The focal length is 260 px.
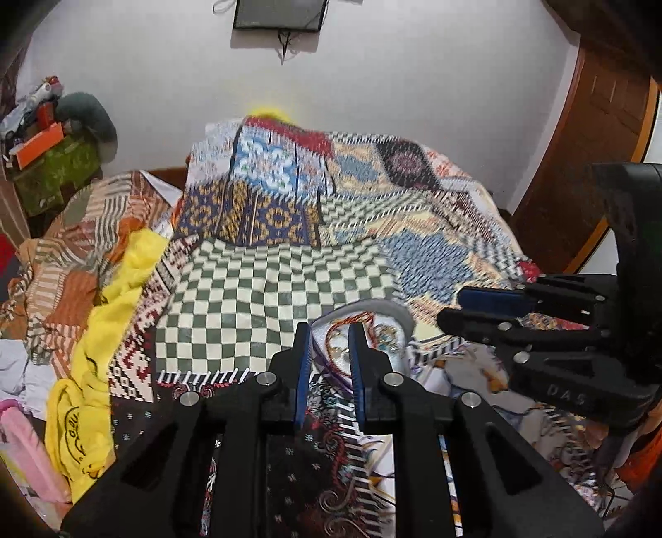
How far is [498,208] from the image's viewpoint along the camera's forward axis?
6.120 feet

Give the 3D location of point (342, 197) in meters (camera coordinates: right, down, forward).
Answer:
(0.021, -0.138, 0.492)

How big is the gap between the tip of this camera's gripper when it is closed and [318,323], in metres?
0.092

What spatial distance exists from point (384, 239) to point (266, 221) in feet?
0.591

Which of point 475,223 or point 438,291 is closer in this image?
point 438,291

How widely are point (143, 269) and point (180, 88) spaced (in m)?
1.132

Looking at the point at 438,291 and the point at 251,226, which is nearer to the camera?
the point at 438,291

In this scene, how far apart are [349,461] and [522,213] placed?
2289mm

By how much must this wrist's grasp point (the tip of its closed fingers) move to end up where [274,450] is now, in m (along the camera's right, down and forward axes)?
(-0.043, 0.106, 0.024)

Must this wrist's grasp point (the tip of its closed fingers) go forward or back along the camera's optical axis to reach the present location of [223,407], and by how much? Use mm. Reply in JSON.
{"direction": "back", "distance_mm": 64}

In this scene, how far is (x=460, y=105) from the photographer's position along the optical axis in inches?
45.99

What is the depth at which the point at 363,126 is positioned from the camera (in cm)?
123.4

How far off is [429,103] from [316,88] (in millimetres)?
651

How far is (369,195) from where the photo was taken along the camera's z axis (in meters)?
0.513

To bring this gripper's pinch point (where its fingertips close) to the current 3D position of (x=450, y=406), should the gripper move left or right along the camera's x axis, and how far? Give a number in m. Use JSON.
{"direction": "right", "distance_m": 0.039}

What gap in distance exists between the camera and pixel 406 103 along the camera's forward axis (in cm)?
115.4

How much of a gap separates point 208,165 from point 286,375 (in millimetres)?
457

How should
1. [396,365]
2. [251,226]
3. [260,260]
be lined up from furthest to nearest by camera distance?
[251,226] → [260,260] → [396,365]

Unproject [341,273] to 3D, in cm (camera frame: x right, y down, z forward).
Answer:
(1.1, 0.8, 29.2)

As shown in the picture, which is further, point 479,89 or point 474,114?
point 474,114

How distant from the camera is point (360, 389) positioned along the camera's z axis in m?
0.080

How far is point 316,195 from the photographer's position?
45.9cm

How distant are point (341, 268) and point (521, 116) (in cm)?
196.7

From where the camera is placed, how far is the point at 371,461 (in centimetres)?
15.5

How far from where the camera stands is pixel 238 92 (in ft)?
3.157

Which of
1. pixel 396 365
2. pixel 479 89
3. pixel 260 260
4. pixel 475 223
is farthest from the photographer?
pixel 479 89

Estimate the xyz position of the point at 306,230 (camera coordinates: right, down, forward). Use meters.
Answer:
(-0.039, -0.055, 0.385)
